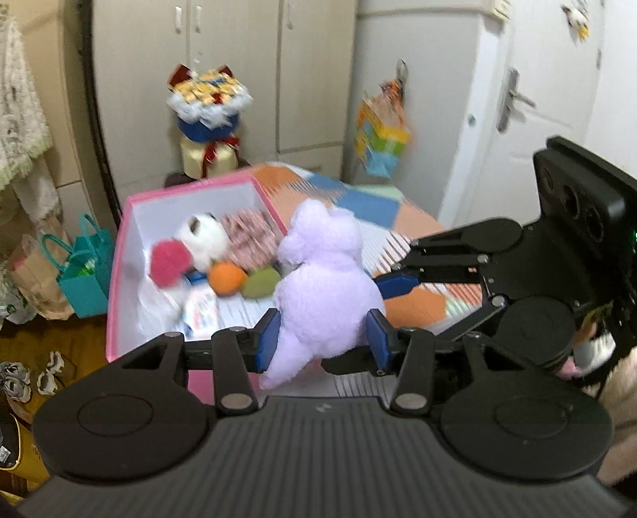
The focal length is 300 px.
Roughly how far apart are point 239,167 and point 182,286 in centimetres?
78.9

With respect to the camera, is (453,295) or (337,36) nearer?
(453,295)

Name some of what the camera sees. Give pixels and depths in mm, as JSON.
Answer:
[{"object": "red pom-pom", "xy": [169, 263], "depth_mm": 316}, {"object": "orange ball", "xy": [226, 278], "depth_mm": 363}, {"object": "pink box", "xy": [120, 279], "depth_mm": 262}, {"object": "white bear", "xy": [203, 239], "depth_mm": 356}, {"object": "striped pink cloth", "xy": [249, 239], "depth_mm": 390}, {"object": "purple toy", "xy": [327, 287], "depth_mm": 151}]

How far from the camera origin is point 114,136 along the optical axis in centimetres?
82.8

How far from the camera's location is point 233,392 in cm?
6.2

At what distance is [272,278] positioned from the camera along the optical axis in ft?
1.262

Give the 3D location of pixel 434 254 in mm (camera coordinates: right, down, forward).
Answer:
(84, 7, 208)

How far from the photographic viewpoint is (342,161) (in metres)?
1.456

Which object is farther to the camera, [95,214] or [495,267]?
[95,214]

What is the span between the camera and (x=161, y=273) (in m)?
0.310

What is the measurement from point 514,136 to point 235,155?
0.977m

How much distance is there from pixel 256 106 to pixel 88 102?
74.3 cm

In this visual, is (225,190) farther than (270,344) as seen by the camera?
Yes

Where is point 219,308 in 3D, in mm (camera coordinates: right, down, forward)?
(-134, 83, 367)

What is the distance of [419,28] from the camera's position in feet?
2.545

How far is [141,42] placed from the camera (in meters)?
0.687

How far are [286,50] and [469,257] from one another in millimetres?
1126

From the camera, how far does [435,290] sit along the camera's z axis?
1.424 feet
